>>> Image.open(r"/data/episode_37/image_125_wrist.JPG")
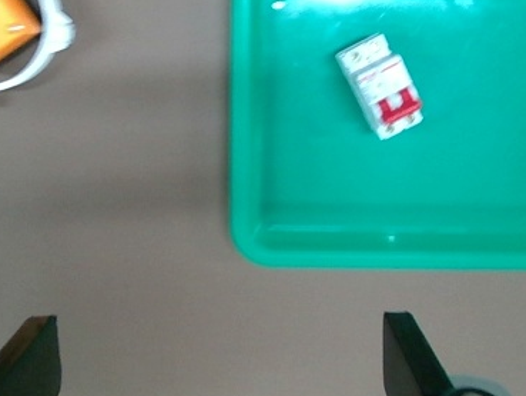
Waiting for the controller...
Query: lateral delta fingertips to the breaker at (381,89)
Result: Right by 0.105 meters
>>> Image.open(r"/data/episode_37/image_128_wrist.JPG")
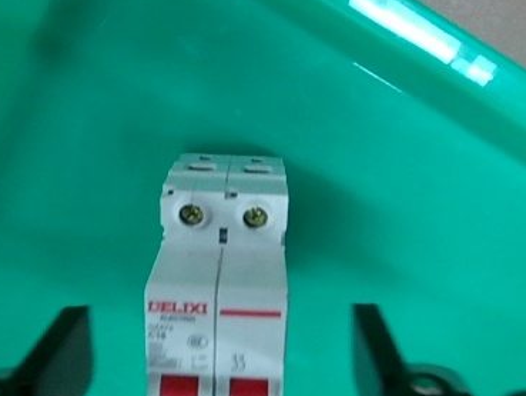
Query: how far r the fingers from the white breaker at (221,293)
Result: Roughly 0.037 meters
